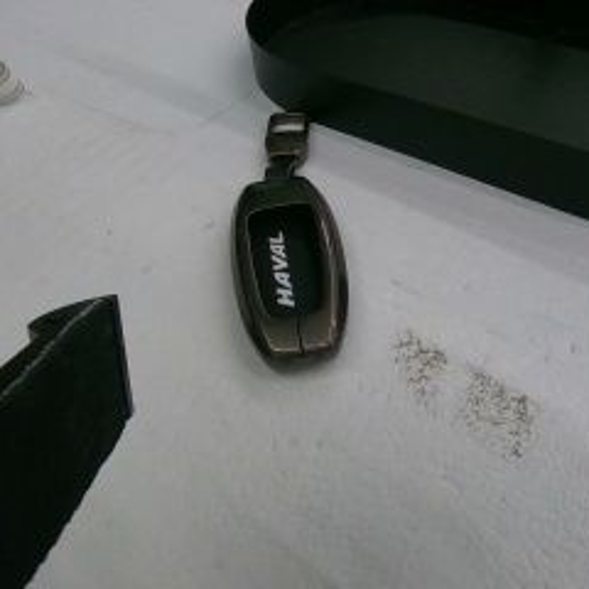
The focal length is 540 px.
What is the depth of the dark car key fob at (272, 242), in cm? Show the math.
Physical span: about 3.8 cm
Edges: (233, 250), (334, 230)
Span in the image = sqrt((334 - 233)^2 + (250 - 230)^2) = 103 px
Distance from the camera = focal length * physical span / span in the image = 540 * 3.8 / 103 = 19.9 cm
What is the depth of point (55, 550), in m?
0.147
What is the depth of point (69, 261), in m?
0.221
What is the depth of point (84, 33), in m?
0.368
